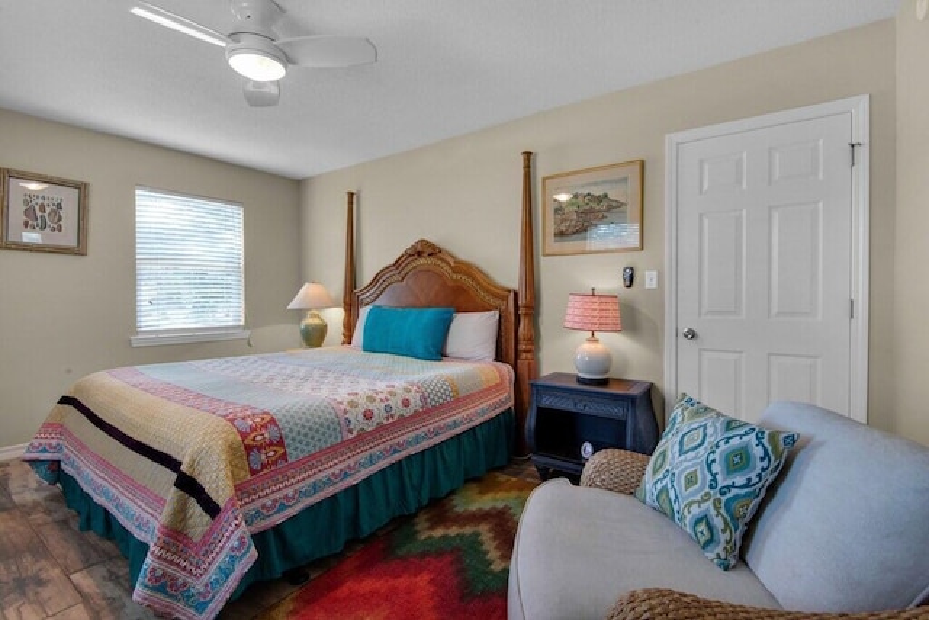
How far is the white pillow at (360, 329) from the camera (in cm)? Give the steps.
Edge pixels: (368, 305), (356, 347)
Physical size ~ 38.2 cm
Size in pixels = sqrt((368 - 356)**2 + (347 - 305)**2) = 44 px
Focal length ~ 430 px
Distance from the camera = focal length * physical size / size in pixels = 430 * 38.2 / 44 = 373.3 cm
